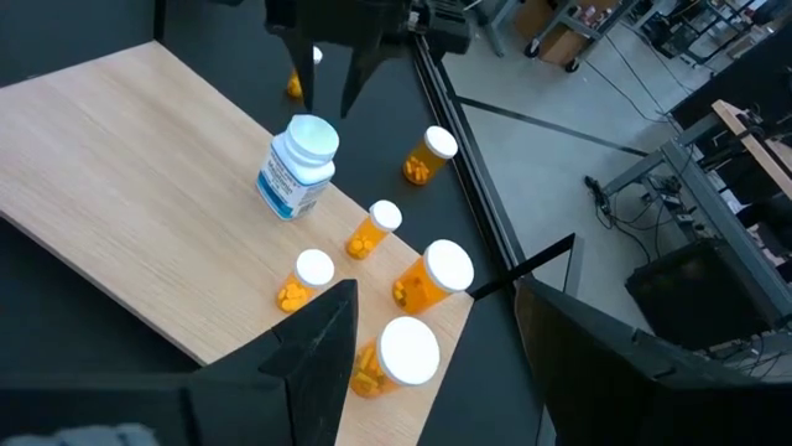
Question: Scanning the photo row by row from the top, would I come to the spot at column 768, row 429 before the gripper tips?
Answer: no

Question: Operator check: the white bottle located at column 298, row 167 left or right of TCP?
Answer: left

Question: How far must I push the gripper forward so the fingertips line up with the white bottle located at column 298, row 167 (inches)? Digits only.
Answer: 7.7

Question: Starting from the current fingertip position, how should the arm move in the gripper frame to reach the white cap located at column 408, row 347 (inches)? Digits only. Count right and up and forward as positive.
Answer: -0.2, -4.5, 4.9

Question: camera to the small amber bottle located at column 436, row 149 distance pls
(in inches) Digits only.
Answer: 18.8

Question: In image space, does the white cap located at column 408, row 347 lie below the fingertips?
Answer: yes

